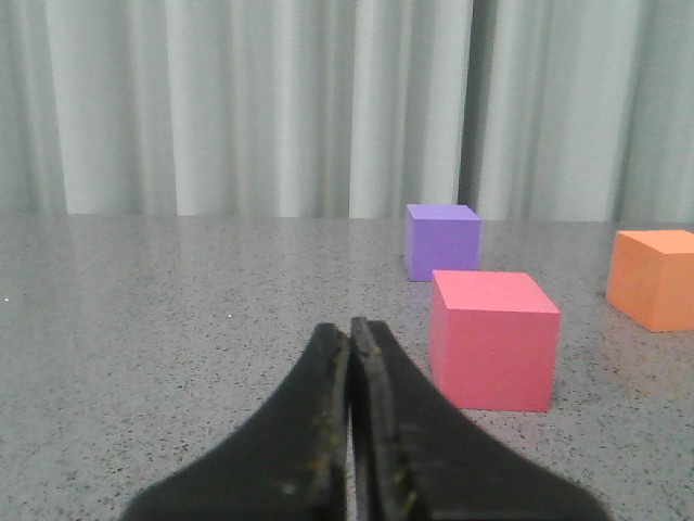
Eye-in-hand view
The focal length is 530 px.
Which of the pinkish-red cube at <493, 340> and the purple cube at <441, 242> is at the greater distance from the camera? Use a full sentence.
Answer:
Depth comparison of the pinkish-red cube at <493, 340> and the purple cube at <441, 242>: the farther is the purple cube.
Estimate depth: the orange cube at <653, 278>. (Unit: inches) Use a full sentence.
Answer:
Looking through the camera, the orange cube at <653, 278> is about 15.6 inches away.
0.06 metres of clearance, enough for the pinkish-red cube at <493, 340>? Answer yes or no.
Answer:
No
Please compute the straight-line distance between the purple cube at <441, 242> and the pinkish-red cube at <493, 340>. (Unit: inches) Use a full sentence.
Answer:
Between the purple cube at <441, 242> and the pinkish-red cube at <493, 340>, the distance is 7.9 inches.
